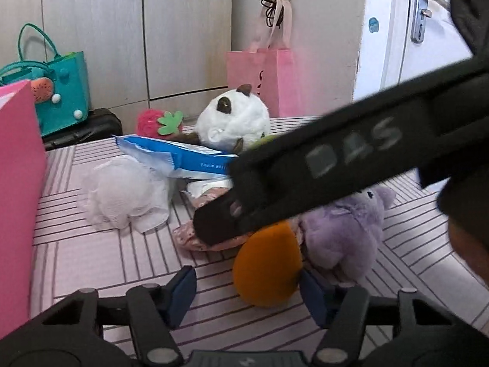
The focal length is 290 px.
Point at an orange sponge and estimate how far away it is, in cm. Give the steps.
Pixel: (269, 263)
Endpoints: (233, 278), (301, 256)
Size in pixels = √((301 − 233)² + (278 − 256)²) = 71 px
Physical size ≈ 3.6 cm
Distance = focal length × physical size / size in pixels = 290 × 3.6 / 71 = 14.7 cm
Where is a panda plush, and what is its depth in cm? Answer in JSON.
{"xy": [236, 119], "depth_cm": 29.0}
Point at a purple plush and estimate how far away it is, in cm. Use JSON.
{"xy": [342, 231], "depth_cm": 18.2}
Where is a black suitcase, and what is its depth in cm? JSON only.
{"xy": [101, 125], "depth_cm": 76.9}
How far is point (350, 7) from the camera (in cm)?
50.9
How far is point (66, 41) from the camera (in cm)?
70.9
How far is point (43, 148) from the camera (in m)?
0.292
